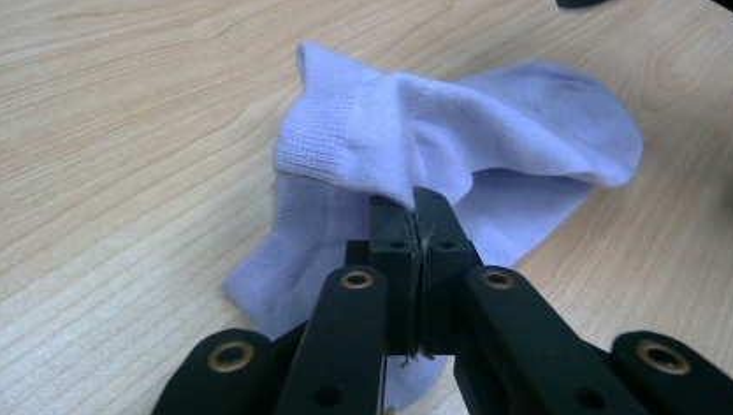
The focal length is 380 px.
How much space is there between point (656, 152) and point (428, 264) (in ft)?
0.636

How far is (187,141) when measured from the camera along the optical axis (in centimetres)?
15.3

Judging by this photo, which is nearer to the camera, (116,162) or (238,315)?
(238,315)

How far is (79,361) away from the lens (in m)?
0.109

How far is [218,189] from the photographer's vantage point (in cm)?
14.5

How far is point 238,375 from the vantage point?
5.4 cm

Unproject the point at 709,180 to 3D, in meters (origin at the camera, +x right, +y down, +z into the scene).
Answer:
(0.180, -0.014, 0.198)

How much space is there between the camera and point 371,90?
0.104 metres

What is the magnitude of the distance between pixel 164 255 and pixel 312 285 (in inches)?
2.14

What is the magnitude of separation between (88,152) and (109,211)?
0.029m

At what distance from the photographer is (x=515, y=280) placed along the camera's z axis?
7.1 cm

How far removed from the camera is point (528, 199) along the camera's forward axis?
0.163m

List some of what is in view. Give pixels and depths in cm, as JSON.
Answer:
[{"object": "light lavender knitted sock", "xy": [487, 129], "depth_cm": 12.8}]

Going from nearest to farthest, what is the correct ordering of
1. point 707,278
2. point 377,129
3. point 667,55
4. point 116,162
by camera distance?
1. point 377,129
2. point 116,162
3. point 707,278
4. point 667,55

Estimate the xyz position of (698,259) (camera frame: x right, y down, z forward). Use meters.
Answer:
(0.149, 0.023, 0.169)

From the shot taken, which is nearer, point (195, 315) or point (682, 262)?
point (195, 315)

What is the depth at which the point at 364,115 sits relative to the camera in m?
0.098

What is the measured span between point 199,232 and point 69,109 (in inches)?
3.10
